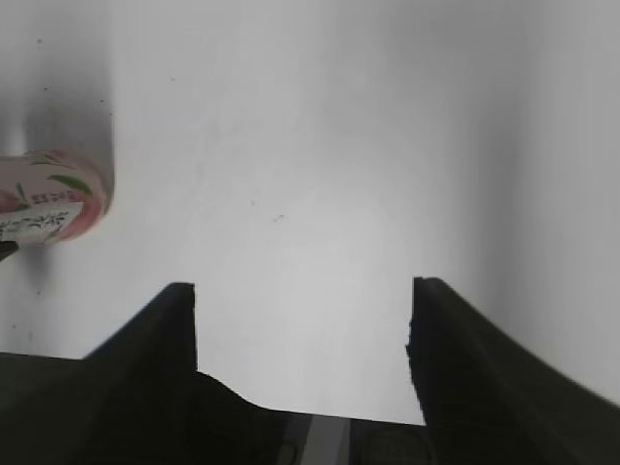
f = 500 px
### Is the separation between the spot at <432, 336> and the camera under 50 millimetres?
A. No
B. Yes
A

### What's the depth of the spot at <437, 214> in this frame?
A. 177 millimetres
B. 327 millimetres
B

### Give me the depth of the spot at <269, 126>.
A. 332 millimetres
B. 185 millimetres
A

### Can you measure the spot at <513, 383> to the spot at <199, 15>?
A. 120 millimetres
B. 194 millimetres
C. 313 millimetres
C

